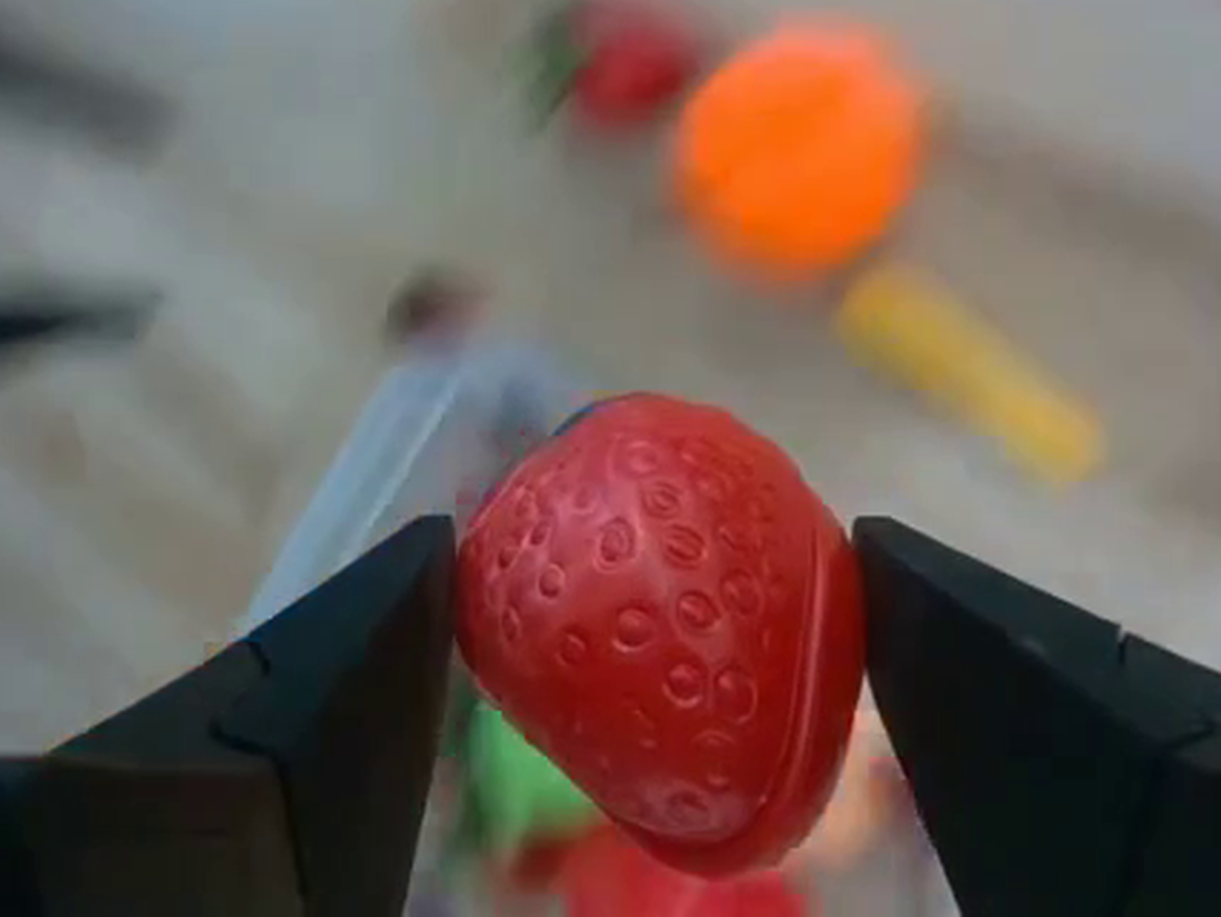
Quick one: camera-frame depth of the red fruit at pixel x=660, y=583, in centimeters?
about 8.6 centimeters
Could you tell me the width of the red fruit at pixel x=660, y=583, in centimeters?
about 4.3 centimeters
